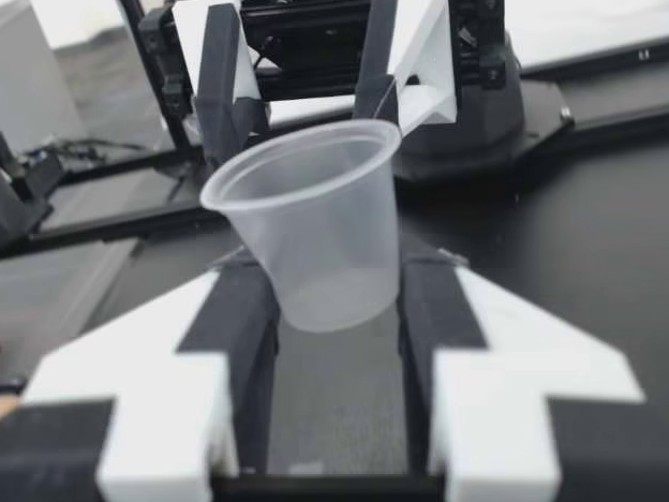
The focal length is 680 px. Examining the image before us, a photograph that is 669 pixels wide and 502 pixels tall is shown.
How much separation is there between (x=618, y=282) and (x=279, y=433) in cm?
23.0

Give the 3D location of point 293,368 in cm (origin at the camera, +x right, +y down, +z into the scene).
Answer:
(-2.7, 7.6, 44.2)

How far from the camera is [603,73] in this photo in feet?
2.329

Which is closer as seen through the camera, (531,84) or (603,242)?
(603,242)

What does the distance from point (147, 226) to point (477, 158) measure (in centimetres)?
34.0

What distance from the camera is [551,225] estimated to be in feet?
1.655

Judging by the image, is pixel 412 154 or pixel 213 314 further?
pixel 412 154

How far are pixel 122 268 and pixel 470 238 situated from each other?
0.324 m

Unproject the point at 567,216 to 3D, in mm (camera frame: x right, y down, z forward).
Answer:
(174, -26, 510)

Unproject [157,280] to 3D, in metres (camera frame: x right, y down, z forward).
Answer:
(-0.155, 0.026, 0.596)

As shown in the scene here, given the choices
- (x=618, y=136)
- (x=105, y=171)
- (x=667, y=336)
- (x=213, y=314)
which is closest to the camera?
(x=213, y=314)

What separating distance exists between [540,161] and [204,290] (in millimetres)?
542

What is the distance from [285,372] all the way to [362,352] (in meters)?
0.052

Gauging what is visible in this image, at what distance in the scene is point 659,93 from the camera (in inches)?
24.95

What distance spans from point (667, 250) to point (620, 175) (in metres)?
0.115

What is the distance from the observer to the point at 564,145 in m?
0.585

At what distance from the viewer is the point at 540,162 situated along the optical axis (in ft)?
1.942

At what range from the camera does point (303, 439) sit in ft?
1.267

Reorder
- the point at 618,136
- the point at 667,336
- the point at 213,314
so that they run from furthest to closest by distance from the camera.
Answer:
the point at 618,136, the point at 667,336, the point at 213,314

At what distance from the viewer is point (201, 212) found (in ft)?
2.223

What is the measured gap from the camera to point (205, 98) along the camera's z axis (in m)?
0.242

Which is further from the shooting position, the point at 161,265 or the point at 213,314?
the point at 161,265

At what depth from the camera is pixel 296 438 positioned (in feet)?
1.274
